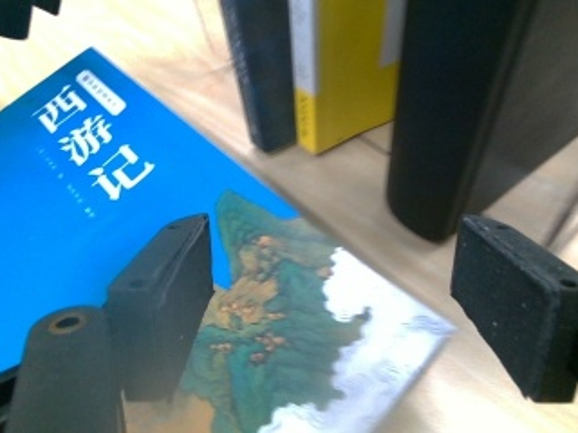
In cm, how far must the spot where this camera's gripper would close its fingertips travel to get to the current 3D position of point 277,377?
4.4

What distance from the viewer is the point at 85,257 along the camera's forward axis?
0.510 ft

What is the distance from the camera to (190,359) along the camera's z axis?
12.5 centimetres

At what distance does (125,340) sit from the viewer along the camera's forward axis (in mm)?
68

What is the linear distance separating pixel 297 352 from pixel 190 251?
0.055m

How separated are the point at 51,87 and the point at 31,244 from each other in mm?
106

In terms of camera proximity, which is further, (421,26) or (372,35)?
(372,35)

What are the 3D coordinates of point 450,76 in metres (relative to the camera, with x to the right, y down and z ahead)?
(0.052, -0.045, 0.125)

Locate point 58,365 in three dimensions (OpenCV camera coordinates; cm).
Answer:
(-3.2, 2.1, 5.5)

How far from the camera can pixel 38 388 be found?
51 millimetres

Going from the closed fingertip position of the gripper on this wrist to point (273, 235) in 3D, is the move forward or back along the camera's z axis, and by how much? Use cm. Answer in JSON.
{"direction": "forward", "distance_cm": 3.5}

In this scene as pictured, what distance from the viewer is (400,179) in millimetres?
170

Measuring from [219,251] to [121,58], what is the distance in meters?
0.246

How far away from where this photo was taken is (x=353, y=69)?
0.191 meters

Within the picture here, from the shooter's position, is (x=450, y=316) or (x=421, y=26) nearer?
(x=421, y=26)

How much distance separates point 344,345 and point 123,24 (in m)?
0.361

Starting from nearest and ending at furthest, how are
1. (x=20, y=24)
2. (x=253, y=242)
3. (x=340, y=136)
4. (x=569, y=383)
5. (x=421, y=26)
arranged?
(x=569, y=383) < (x=421, y=26) < (x=253, y=242) < (x=20, y=24) < (x=340, y=136)

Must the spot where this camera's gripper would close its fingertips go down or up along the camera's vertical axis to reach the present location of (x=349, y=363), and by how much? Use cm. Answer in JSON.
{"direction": "down", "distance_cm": 3.7}

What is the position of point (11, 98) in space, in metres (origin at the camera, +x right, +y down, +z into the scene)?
(-0.209, -0.089, 0.300)

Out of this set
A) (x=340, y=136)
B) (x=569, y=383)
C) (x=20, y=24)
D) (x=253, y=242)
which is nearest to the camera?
(x=569, y=383)

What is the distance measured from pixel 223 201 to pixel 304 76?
7.4 centimetres

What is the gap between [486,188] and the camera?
16.4 cm

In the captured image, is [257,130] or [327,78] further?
[257,130]

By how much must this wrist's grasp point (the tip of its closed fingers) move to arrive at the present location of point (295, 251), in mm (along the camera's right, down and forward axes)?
(-9, 6, 29)

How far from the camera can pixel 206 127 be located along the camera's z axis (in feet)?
0.821

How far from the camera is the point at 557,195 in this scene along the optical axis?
188 millimetres

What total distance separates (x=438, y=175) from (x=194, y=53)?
0.234 m
